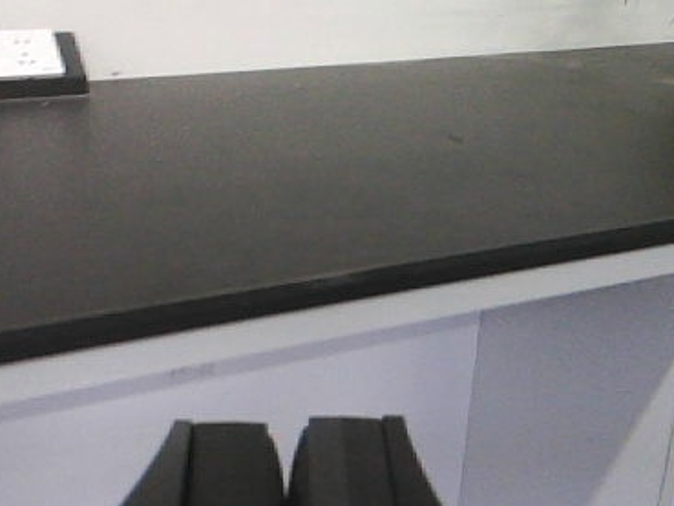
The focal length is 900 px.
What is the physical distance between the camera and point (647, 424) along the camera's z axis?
3.144 ft

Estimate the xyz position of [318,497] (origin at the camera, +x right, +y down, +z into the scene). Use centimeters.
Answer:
(-0.2, 2.7, 10.0)

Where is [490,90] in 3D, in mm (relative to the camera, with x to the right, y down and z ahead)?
(202, -216, 1208)

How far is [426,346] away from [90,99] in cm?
51.8

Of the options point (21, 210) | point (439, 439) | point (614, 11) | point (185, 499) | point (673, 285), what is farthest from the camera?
point (614, 11)

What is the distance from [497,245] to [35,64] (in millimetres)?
660

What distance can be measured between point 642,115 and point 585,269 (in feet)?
1.410

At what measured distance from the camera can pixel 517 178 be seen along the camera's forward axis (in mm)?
857

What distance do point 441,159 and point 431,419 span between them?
17.57 inches

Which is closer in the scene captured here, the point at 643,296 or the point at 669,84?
the point at 643,296

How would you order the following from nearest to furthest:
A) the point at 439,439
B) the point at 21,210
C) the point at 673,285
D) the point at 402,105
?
1. the point at 21,210
2. the point at 673,285
3. the point at 402,105
4. the point at 439,439

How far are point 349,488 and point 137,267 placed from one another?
0.542 meters

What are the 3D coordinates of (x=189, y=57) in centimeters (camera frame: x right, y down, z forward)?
(-20.2, -26.8, 122.3)

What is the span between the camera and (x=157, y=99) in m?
1.087

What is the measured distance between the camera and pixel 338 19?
4.284 ft

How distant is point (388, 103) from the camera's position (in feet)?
3.656

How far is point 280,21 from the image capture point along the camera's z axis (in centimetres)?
126.4

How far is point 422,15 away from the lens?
136.9 cm

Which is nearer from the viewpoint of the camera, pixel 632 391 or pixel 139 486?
pixel 139 486

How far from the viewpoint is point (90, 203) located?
0.740 meters

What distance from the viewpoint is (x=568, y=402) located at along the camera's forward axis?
105.8 cm

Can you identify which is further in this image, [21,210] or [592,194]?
[592,194]

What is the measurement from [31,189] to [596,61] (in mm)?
973
